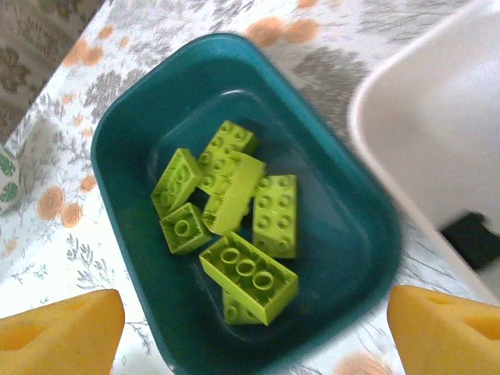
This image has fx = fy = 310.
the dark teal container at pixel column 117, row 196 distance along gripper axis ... 0.149 m
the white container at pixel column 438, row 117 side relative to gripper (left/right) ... right
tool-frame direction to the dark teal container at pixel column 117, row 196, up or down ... down
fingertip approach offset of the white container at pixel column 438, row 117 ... 0.162 m
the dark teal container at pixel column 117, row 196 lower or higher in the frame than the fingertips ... higher
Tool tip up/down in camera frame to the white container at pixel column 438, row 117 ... up
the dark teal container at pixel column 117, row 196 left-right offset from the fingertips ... left 0.108 m
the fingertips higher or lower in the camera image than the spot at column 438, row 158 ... lower
